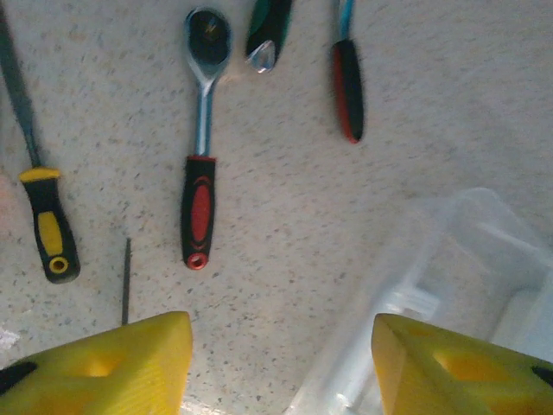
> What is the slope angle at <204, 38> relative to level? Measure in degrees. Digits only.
1
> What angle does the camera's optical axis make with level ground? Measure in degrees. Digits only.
68
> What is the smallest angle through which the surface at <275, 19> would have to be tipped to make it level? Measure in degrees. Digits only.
8
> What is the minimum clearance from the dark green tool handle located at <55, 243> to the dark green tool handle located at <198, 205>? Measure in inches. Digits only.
2.1
